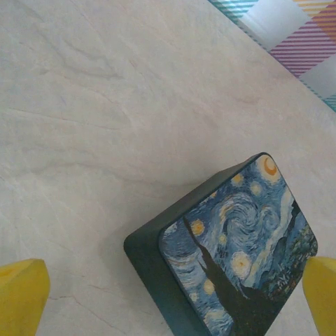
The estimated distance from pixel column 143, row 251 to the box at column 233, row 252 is 78 millimetres.
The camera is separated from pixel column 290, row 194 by 302 millimetres.
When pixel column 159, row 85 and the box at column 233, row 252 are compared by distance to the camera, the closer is the box at column 233, row 252.
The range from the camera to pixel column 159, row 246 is 205 millimetres.
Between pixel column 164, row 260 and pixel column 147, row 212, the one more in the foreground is pixel column 164, row 260.
